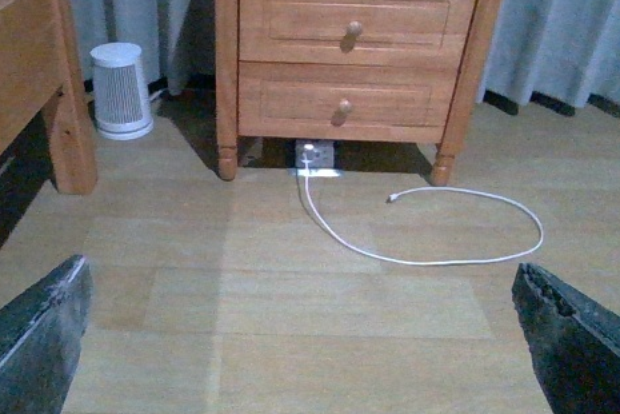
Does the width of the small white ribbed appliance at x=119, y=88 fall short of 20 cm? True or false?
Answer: True.
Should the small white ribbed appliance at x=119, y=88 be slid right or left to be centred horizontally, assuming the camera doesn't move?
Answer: Right.
